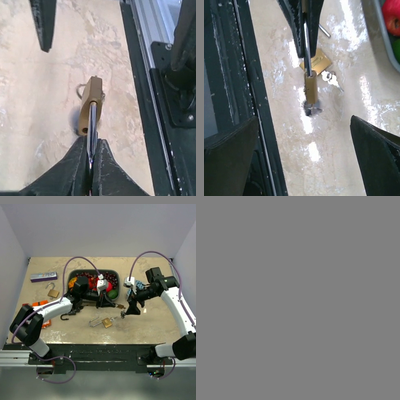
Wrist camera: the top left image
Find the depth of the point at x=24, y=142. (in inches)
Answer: From the lens, the point at x=24, y=142 is about 13.7in away.
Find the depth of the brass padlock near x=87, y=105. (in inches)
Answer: From the lens, the brass padlock near x=87, y=105 is about 6.1in away.
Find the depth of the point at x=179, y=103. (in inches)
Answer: From the lens, the point at x=179, y=103 is about 17.8in away.
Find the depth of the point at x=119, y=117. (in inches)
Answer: From the lens, the point at x=119, y=117 is about 16.4in away.
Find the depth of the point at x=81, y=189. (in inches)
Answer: From the lens, the point at x=81, y=189 is about 3.2in away.
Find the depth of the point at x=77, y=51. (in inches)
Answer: From the lens, the point at x=77, y=51 is about 18.6in away.
